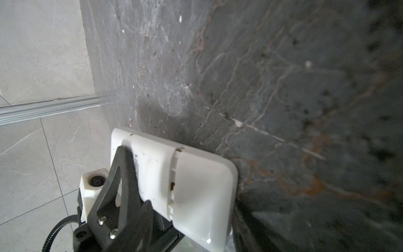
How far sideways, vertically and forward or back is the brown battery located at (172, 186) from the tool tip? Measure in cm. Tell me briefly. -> 1.3 cm to the left, 0.9 cm up and 0.8 cm forward to get there.
